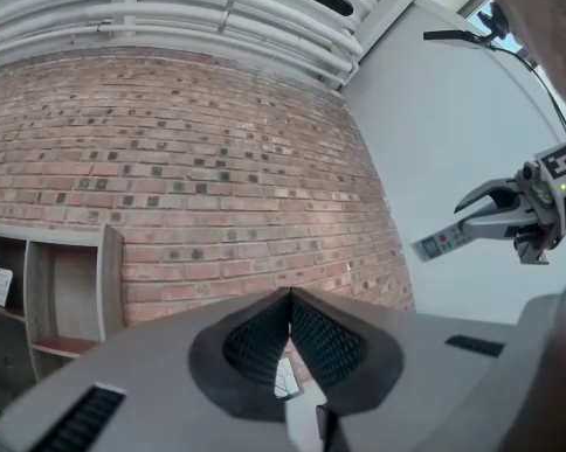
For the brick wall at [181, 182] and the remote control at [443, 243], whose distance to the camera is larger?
brick wall
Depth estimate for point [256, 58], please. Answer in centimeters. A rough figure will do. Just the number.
96
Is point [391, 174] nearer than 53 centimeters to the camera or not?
no
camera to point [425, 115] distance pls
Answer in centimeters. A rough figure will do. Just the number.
81
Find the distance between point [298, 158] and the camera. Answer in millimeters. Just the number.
865
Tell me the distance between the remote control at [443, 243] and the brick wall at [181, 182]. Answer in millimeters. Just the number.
739
